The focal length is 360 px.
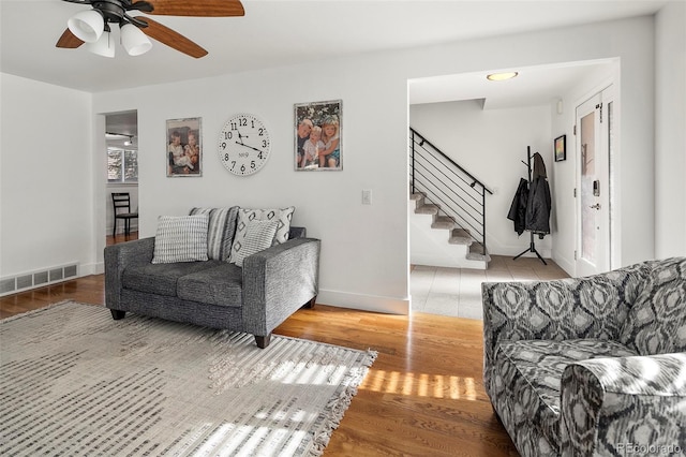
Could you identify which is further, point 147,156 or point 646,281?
point 147,156

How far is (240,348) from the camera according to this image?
246 centimetres

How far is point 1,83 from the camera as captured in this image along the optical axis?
363cm

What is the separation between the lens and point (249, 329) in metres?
2.44

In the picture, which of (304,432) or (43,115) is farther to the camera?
(43,115)

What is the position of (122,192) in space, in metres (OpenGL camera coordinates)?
(-5.20, 0.85, -8.53)

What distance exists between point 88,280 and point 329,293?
3009 mm

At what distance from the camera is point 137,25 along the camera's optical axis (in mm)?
1880

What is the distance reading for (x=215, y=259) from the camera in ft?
10.5

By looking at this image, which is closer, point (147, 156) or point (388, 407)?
point (388, 407)

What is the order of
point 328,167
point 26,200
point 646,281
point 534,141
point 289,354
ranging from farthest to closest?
point 534,141 > point 26,200 > point 328,167 > point 289,354 > point 646,281

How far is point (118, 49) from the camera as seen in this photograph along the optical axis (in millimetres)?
3008

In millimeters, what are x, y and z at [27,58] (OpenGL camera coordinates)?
(-2814, 1515, -3219)

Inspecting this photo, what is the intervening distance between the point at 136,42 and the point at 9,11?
1311mm

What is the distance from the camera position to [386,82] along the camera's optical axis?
10.1ft

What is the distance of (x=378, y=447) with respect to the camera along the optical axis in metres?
1.53

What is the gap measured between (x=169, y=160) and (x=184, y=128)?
1.30 feet

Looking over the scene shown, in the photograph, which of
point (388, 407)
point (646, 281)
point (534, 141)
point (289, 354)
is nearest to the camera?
point (646, 281)

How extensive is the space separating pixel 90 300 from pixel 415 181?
4.66 m

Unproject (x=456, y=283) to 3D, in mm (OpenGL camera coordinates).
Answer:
(1308, -638, -4176)

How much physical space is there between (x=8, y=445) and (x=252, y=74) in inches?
126

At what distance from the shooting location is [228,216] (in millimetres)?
3320

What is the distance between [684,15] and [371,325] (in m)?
2.80
